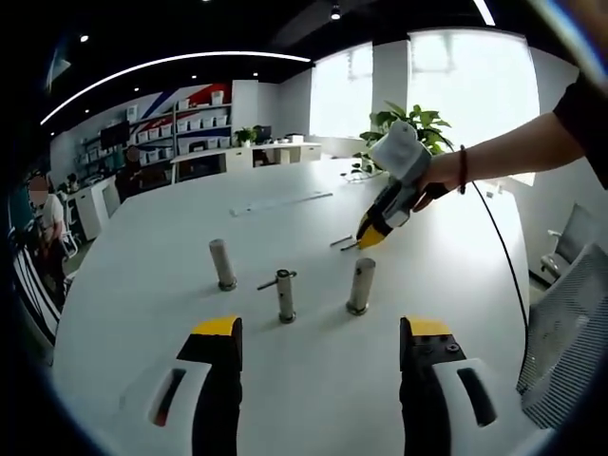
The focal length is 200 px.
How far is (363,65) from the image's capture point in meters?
2.58

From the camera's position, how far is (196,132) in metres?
3.93

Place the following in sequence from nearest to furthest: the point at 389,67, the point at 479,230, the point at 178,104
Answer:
the point at 479,230 < the point at 389,67 < the point at 178,104

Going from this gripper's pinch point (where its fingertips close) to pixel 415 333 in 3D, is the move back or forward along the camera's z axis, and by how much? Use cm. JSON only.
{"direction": "back", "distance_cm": 3.4}

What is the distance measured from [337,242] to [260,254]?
0.436ft

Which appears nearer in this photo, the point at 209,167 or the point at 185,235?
the point at 185,235

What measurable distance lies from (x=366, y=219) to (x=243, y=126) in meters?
5.45

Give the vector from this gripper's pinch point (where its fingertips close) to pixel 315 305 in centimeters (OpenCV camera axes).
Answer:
(-0.5, 2.8, 10.9)

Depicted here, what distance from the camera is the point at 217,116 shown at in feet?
13.45

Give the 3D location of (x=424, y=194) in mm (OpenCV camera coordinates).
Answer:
(172, -60, 287)

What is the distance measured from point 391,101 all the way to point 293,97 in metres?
3.15

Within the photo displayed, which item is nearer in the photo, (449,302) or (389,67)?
(449,302)

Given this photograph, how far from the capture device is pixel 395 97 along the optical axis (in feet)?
7.41

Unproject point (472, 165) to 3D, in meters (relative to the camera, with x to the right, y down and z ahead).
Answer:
(0.210, -0.089, 0.201)

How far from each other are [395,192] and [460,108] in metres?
2.57

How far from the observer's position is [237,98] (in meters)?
4.19

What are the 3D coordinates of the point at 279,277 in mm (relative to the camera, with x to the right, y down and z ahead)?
(-33, 41, 171)

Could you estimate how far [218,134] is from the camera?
426.0cm

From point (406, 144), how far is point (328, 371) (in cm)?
26.9

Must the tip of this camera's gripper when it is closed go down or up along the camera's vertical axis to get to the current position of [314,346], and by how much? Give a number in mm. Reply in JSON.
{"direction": "down", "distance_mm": 54}

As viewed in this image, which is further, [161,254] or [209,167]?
[209,167]

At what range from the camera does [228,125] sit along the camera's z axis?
14.079 ft

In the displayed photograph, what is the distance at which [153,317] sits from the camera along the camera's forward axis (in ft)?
0.56

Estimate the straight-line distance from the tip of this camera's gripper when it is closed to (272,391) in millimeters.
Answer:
89

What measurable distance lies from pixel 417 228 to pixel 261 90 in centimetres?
593.4

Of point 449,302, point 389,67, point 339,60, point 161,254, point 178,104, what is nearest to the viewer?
point 449,302

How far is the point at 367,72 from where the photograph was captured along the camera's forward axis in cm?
259.5
